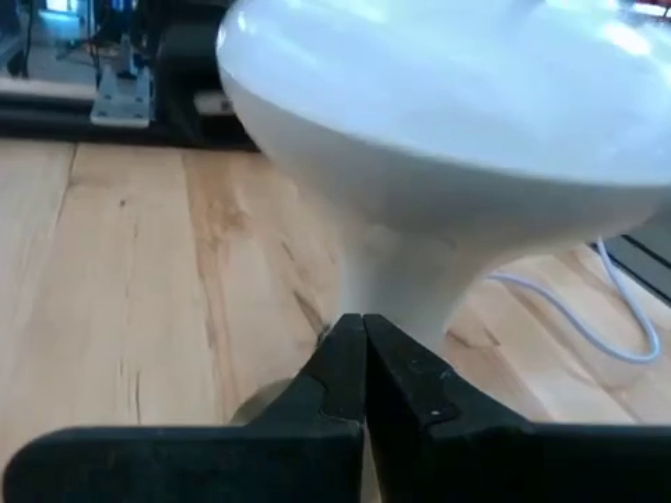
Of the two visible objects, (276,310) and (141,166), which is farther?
(141,166)

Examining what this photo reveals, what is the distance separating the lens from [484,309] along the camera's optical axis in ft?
1.041

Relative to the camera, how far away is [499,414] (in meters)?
0.060

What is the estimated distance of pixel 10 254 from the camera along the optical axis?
267 mm

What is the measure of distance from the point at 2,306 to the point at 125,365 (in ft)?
0.259

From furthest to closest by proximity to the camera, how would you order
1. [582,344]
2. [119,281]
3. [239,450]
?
[582,344], [119,281], [239,450]

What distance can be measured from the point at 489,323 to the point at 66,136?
1.287 ft

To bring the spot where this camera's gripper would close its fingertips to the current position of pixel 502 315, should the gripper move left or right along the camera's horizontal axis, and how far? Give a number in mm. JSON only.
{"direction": "right", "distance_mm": 108}

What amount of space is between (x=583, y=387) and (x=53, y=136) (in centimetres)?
46.0

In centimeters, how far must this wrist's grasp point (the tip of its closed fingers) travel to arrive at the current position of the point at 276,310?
16.9

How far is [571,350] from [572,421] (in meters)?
0.064

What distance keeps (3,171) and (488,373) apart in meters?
0.380

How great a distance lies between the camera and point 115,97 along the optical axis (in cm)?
45.5

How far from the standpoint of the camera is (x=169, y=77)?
0.602 feet

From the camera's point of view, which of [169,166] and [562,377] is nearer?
[562,377]

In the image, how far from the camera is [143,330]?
238 mm

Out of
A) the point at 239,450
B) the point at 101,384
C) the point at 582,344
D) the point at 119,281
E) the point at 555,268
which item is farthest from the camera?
the point at 555,268

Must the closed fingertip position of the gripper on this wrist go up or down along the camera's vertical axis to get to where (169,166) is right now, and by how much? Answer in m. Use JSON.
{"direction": "up", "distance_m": 0.096}

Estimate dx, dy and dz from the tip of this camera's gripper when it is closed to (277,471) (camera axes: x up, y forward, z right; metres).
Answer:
(0.003, -0.074, -0.012)

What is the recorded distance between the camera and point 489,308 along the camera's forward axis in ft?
1.050

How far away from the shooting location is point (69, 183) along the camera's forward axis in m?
0.348

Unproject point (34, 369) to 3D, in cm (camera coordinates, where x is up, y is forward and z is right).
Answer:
(-5.5, 20.5, -14.0)

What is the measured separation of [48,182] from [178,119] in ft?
0.684

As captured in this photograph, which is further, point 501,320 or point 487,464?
point 501,320

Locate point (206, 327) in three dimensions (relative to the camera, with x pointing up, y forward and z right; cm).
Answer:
(-4.2, 24.9, -7.2)

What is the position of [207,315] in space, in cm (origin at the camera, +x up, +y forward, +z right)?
(-3.7, 25.8, -7.4)

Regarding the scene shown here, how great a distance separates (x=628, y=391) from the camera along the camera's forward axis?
0.275 meters
